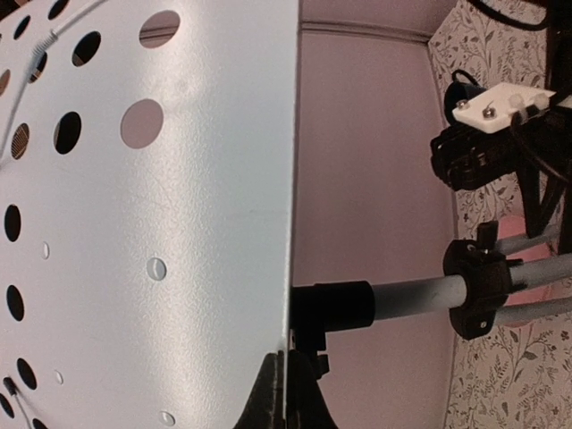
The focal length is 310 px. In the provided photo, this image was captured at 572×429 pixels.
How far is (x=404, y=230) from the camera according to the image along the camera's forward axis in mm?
673

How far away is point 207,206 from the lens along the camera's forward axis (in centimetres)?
9.8

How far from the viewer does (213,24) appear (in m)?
0.100

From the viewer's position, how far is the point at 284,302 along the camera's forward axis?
95 millimetres

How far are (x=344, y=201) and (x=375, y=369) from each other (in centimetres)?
40.5

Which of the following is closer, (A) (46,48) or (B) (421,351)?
(A) (46,48)

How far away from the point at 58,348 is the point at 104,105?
11.8cm

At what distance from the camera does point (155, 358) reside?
3.97 inches

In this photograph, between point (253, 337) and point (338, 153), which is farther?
point (338, 153)

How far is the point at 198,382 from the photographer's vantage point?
0.098 meters

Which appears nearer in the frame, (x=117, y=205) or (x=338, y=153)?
(x=117, y=205)

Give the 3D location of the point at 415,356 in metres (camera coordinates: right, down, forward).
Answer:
(0.317, 0.351, 0.631)

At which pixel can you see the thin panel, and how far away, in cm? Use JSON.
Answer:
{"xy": [152, 223], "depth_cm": 10.1}

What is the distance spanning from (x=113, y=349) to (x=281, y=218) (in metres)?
0.090

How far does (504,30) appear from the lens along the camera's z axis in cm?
40.2

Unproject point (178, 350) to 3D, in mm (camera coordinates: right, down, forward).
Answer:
(-38, 51, 99)

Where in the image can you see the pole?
[402, 299]

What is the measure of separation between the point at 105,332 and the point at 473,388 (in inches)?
28.52

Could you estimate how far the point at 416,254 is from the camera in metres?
0.665
